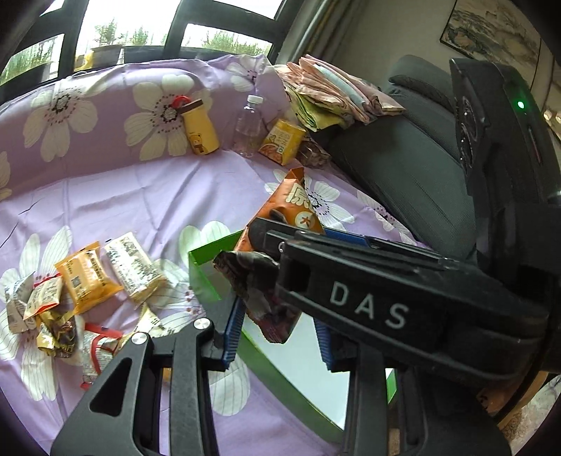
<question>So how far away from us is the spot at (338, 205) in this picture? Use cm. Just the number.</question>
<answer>56.4</answer>
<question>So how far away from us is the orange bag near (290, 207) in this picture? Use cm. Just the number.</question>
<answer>12.4</answer>
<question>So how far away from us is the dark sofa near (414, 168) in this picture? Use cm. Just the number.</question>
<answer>63.2</answer>
